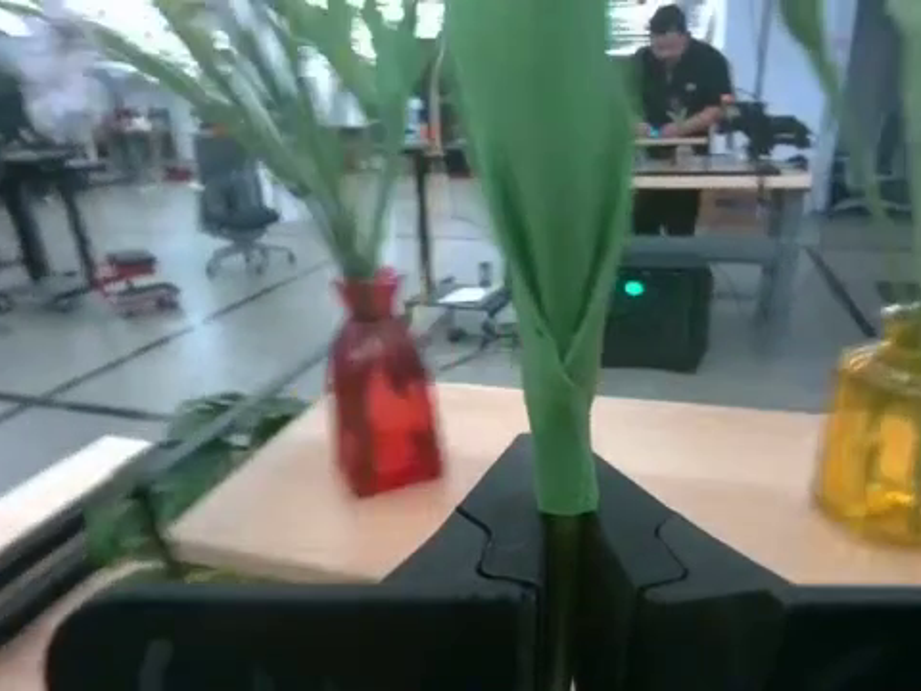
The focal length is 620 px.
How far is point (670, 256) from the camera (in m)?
2.702
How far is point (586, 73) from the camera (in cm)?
7.1
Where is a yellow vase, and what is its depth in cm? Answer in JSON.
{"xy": [906, 446], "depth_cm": 25.2}
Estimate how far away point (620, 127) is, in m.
0.075
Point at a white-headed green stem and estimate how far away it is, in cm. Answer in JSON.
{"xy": [545, 288], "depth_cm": 7.8}
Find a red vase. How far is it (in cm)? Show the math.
Position in the image: (382, 407)
Edge pixels: (368, 282), (392, 490)
Apparent size = √((392 - 368)² + (490 - 282)²) = 209 px
Actual size ≈ 10.8 cm
Depth = focal length × actual size / apparent size = 620 × 10.8 / 209 = 32.0 cm
